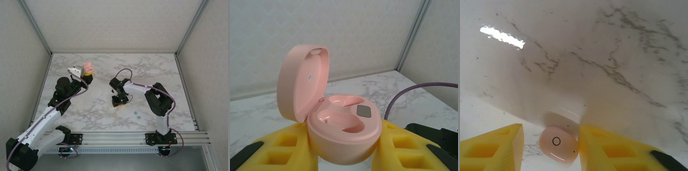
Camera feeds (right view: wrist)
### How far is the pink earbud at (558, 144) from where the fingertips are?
8 millimetres

